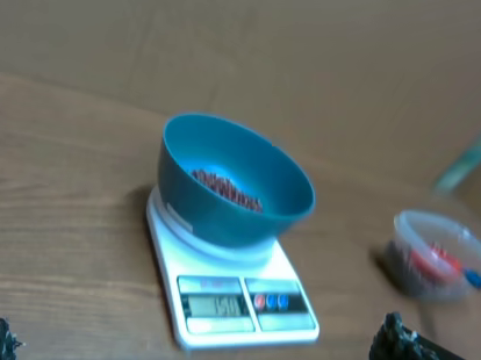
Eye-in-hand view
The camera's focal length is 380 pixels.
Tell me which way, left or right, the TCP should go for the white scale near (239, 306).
right
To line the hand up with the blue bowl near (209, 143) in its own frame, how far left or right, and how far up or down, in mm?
13 mm right and 55 mm down
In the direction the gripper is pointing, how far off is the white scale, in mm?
202 mm
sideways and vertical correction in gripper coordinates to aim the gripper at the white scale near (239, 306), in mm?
38 mm right and 162 mm down
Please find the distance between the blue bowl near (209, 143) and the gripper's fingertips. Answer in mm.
366 mm
